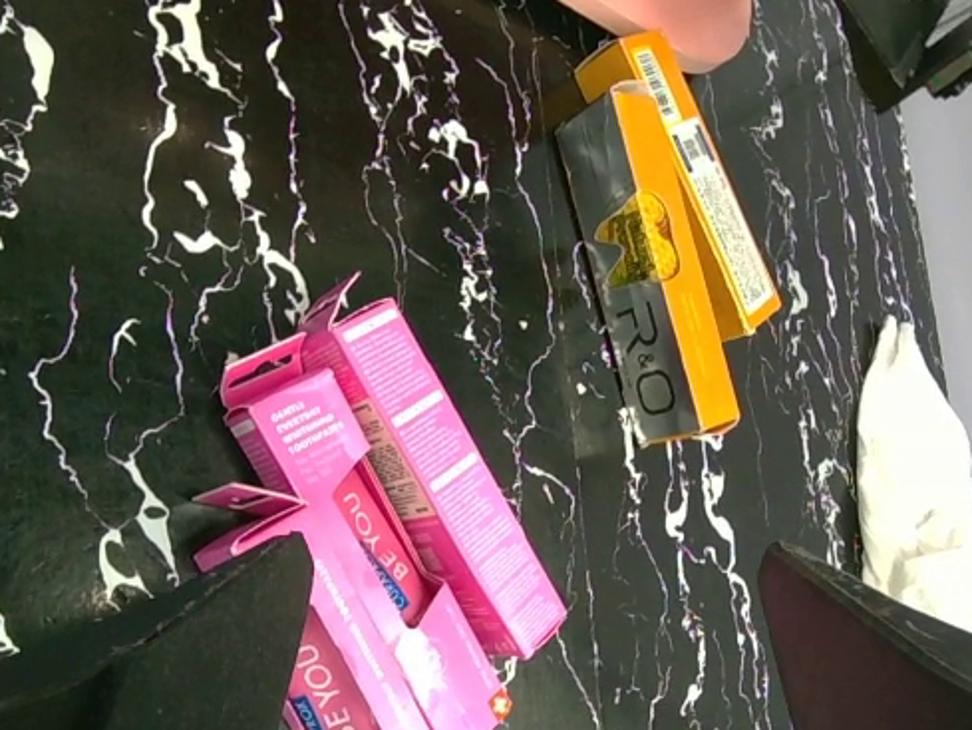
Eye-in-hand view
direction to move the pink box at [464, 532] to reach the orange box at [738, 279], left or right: right
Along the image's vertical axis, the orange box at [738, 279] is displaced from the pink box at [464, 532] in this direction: up.
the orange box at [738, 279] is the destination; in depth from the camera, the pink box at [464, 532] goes farther
